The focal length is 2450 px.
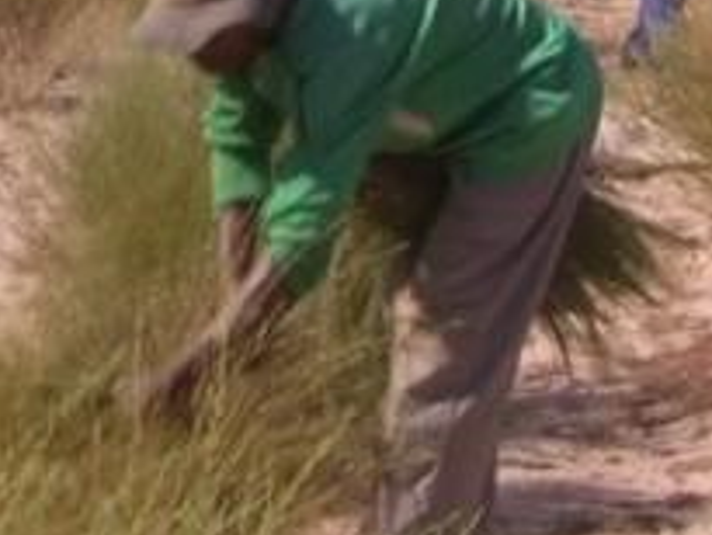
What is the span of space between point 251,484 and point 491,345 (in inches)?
39.8

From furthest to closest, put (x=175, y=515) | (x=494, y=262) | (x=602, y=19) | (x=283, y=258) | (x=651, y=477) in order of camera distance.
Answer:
(x=602, y=19) > (x=651, y=477) > (x=494, y=262) > (x=283, y=258) > (x=175, y=515)

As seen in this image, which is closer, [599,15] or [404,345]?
[404,345]

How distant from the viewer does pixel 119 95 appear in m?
5.12

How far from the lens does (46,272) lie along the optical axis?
4.85m

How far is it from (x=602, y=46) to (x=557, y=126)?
19.0 ft

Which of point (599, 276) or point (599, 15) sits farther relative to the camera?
point (599, 15)

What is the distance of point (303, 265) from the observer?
140 inches

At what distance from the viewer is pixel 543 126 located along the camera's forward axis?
159 inches

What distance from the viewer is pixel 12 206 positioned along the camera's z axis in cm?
631

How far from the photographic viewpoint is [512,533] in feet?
15.9

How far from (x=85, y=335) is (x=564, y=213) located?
833 millimetres

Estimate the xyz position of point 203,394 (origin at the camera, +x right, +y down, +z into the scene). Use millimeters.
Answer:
(-220, 183, 3604)

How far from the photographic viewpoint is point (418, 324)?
417 centimetres

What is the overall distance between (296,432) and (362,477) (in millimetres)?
656

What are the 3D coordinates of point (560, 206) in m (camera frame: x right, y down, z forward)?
(0.35, -0.10, 4.20)

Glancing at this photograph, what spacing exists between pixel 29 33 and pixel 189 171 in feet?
11.8

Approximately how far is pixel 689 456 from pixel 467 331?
1.29 metres

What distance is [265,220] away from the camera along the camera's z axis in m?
3.56

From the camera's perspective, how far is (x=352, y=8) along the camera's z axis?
3.64 metres

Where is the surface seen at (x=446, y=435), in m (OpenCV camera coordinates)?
(0.15, 0.28, 4.14)

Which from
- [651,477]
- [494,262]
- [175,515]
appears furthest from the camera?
[651,477]
